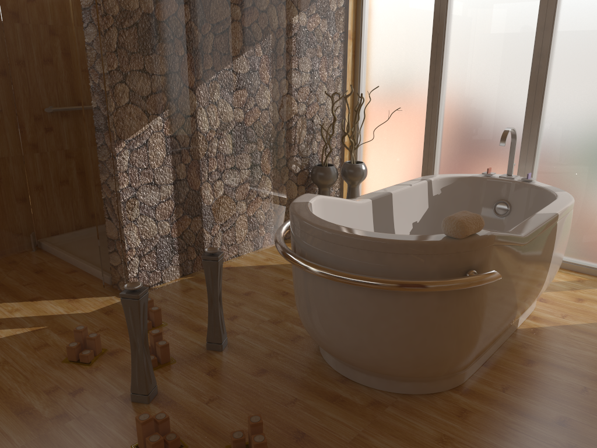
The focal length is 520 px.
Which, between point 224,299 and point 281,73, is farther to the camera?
point 281,73

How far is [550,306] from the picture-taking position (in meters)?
2.80

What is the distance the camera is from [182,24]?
110 inches

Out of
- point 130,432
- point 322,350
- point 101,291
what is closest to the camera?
point 130,432

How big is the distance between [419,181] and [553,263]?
852 millimetres

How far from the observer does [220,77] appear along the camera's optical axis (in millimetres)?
3044

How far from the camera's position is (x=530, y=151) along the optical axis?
3.30m

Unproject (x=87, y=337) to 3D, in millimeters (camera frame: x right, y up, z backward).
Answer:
(-936, -502, -2291)

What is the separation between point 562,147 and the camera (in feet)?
10.5

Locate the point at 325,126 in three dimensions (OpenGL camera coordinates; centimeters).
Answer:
(20, 73, -389)

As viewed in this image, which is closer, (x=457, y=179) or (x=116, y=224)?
(x=116, y=224)

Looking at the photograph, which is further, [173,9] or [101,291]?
[101,291]

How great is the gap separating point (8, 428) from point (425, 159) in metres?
3.02

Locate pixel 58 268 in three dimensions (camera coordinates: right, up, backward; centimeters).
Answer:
(-153, -28, -330)

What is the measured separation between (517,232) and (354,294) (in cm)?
78

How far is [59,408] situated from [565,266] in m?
2.98

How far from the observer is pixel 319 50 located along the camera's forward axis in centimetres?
367

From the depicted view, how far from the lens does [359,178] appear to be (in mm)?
3830

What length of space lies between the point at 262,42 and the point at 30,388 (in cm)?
230

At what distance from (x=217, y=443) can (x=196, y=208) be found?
1.61 meters

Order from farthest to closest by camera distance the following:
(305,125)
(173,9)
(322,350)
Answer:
(305,125) > (173,9) > (322,350)

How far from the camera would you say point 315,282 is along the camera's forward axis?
1954 mm

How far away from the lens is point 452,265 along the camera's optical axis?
1753mm
